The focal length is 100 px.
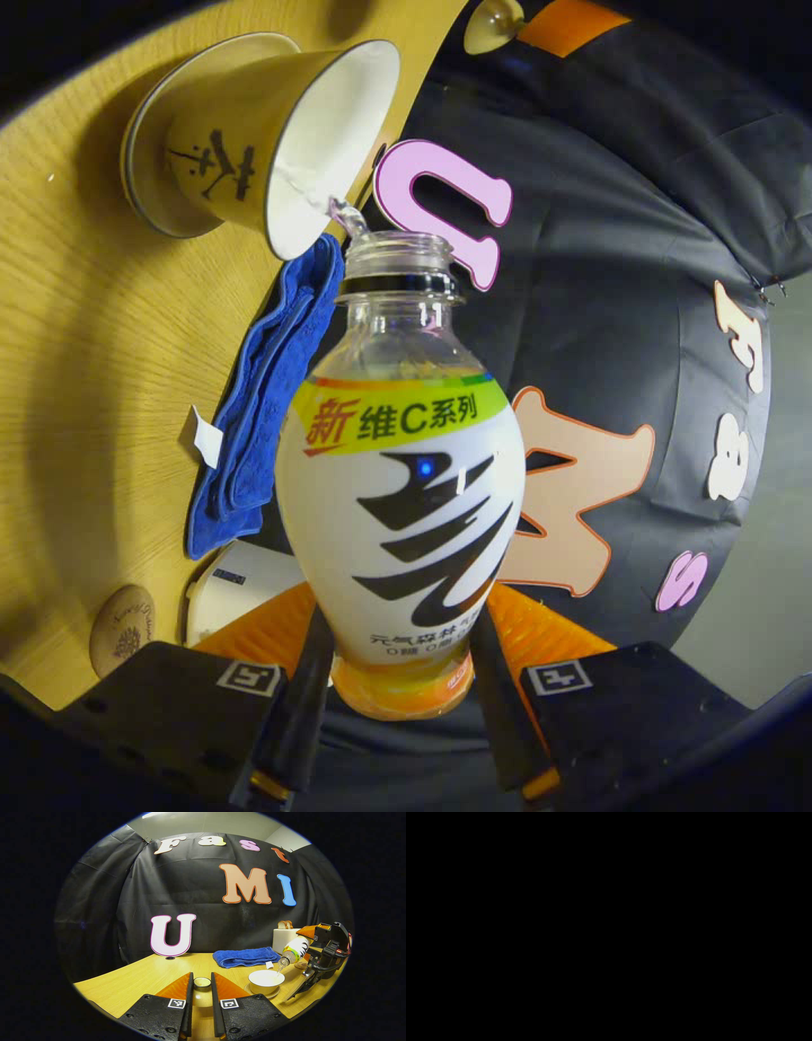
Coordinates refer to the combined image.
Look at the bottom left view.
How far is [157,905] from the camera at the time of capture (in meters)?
0.579

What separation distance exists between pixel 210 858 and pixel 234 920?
1.729 feet

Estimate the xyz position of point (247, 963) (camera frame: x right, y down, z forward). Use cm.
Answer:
(18.2, 16.7, 36.6)

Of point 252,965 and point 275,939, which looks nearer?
point 252,965

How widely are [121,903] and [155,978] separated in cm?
55.0

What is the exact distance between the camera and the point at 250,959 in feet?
1.244

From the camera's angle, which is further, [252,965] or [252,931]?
[252,931]

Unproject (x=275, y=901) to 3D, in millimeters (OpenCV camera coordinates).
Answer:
(502, -208, 541)

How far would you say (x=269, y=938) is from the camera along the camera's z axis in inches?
22.49

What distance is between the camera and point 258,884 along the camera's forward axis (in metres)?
0.542

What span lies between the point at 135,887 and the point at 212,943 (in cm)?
65.9

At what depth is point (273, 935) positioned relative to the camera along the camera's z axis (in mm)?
566

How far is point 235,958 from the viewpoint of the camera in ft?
1.279

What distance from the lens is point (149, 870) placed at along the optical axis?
55.5 centimetres

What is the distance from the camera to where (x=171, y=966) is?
378mm

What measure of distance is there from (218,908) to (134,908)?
1.725 feet

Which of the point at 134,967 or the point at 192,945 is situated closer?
the point at 134,967
